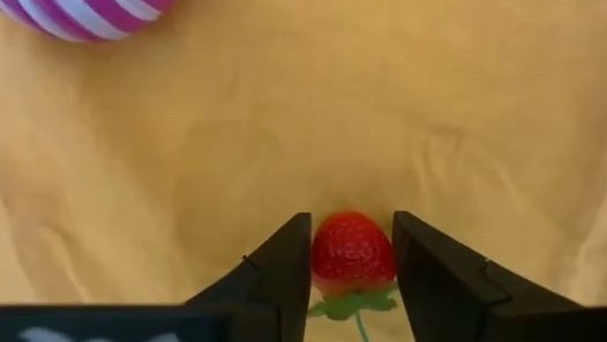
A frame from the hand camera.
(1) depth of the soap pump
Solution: I can't tell, because I don't see any soap pump.
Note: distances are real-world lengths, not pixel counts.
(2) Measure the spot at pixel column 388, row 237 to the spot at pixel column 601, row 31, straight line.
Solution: Looks like 7.8 cm.
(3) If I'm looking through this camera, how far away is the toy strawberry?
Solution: Maybe 10.2 cm.
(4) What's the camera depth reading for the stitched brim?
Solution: I can't see the stitched brim here.
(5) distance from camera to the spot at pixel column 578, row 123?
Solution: Roughly 9.7 cm from the viewpoint.
